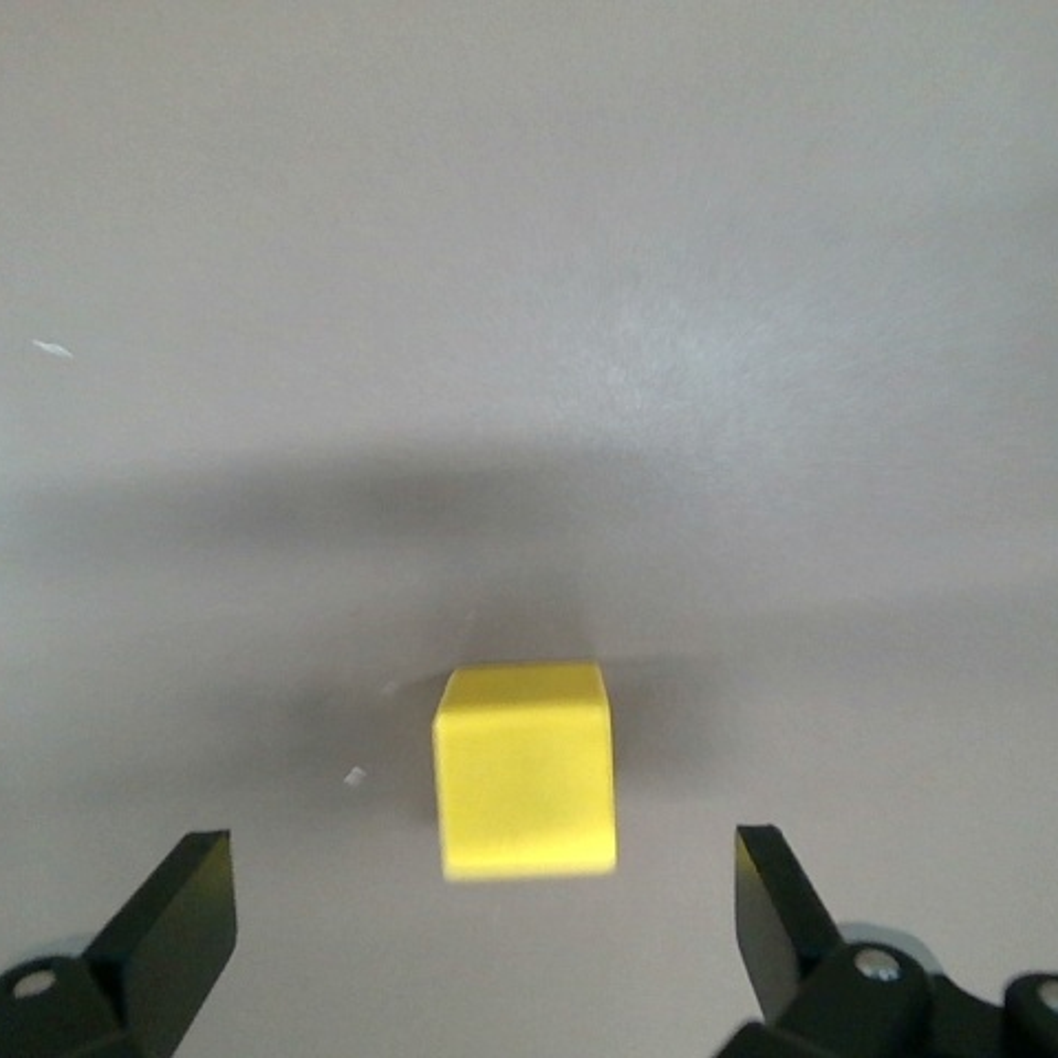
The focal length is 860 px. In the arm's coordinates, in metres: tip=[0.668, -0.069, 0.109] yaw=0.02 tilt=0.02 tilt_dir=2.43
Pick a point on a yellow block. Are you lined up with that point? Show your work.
Yellow block: pixel (523, 743)
Where the gripper would land: (501, 739)
Offset right in the image ~ 0.005 m
Offset up in the image ~ -0.001 m
Image right, in the arm's axes = (cos(yaw), sin(yaw)) = (cos(0.02), sin(0.02)) = (1.000, 0.020)
Image up, in the arm's axes = (-sin(yaw), cos(yaw)) = (-0.020, 1.000)
Move = offset right * image right + offset up * image up = 0.005 * (1.000, 0.020) + (-0.001) * (-0.020, 1.000) = (0.005, -0.001) m
New position = tip + move = (0.668, -0.069) + (0.005, -0.001) = (0.673, -0.070) m
Length of the move = sqrt(0.005**2 + (-0.001)**2) = 0.005 m
Lined up (within 0.02 m)? 0.005 < 0.02, so yes
